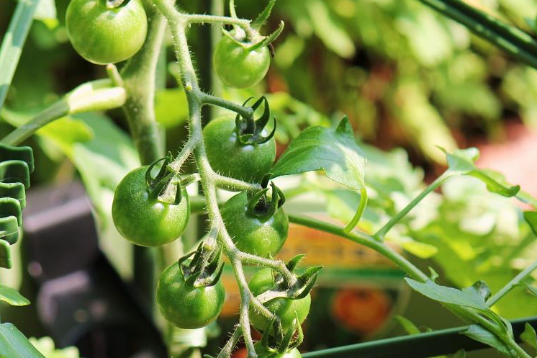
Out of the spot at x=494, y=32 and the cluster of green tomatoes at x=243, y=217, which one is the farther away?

The spot at x=494, y=32

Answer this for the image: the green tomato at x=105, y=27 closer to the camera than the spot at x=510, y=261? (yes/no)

Yes

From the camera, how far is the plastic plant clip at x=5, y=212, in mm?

~475 mm

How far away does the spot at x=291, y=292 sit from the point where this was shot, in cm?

~43.6 cm

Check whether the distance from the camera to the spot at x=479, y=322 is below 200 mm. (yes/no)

No

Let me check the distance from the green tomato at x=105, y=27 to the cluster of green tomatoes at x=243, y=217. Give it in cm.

~8.0 cm

